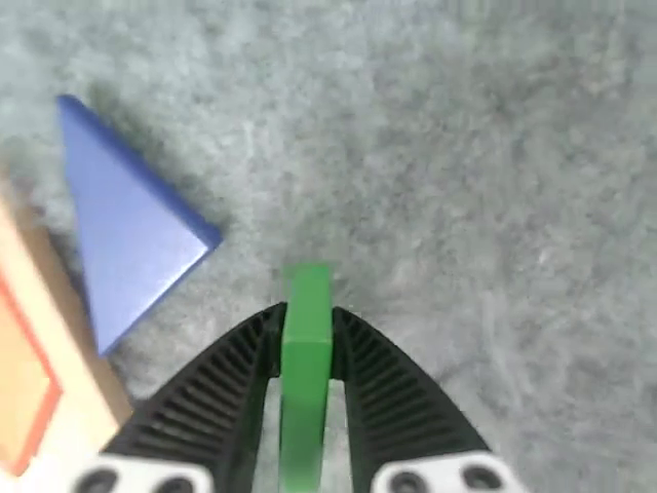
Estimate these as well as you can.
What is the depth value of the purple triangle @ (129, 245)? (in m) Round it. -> 0.12 m
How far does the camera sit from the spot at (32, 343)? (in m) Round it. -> 0.13 m
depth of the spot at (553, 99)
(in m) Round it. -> 0.11 m
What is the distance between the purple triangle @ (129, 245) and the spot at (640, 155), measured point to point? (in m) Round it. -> 0.13 m
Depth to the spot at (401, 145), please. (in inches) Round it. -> 5 in
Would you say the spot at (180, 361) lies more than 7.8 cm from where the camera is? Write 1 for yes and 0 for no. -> 1
